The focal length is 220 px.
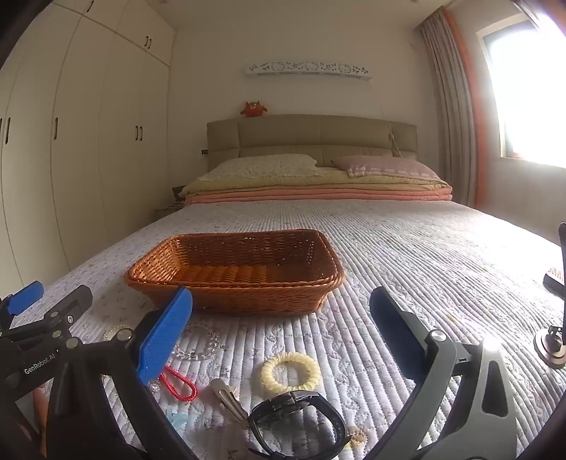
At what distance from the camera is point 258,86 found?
166.4cm

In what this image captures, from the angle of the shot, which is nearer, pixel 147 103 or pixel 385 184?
pixel 385 184

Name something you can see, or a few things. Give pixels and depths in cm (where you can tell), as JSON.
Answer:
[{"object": "red cord", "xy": [179, 384]}, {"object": "cream scrunchie", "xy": [291, 372], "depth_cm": 17.6}, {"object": "silver clip", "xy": [228, 398], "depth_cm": 14.0}, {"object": "headboard", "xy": [311, 134], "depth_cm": 163.7}, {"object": "black wristwatch", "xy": [301, 421]}, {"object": "basket", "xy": [234, 294], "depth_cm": 21.6}]

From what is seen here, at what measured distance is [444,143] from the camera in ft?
5.389

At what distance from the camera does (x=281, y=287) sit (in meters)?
0.220

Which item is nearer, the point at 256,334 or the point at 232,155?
the point at 256,334

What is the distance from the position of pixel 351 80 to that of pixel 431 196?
1.300 metres

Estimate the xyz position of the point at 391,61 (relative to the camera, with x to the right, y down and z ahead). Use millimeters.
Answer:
(1103, -1710, 1502)

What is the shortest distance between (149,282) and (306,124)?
67.71 inches

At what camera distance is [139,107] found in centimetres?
130.9

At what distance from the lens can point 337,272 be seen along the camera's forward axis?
0.782ft

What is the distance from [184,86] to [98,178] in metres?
1.291

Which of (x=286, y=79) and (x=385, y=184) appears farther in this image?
(x=286, y=79)

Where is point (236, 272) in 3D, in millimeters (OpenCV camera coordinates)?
(-74, 69, 343)

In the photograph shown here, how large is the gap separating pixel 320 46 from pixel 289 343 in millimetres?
2304

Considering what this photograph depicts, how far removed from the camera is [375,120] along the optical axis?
162.4 centimetres

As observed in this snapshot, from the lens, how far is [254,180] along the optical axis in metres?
1.192

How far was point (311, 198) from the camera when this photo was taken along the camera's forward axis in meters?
1.172
